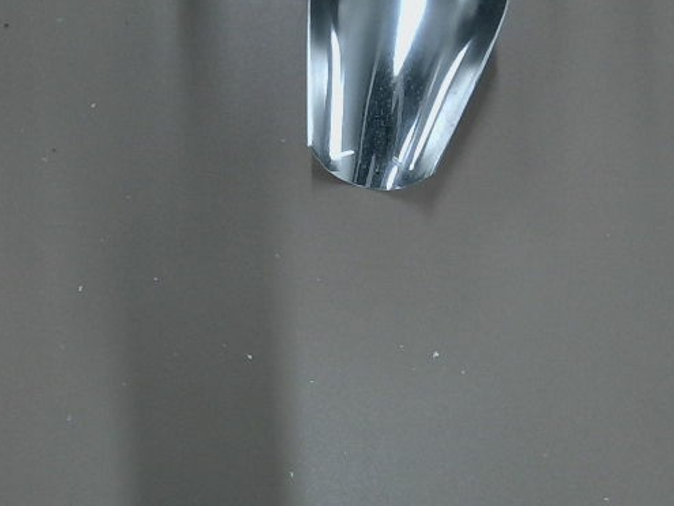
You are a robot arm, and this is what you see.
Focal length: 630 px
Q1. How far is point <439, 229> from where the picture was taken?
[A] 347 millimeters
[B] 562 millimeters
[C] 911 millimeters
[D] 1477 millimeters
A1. [A]

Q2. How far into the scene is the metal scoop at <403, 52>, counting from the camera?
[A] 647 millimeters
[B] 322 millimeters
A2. [B]

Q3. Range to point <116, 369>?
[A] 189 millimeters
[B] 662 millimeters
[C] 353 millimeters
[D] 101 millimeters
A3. [C]

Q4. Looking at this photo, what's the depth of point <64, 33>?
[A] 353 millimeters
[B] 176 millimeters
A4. [A]

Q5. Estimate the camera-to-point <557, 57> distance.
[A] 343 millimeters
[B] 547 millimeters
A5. [A]

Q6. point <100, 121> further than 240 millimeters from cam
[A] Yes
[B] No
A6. [A]

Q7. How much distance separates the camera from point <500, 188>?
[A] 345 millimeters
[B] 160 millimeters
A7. [A]

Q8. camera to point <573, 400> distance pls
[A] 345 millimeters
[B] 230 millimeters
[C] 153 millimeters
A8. [A]

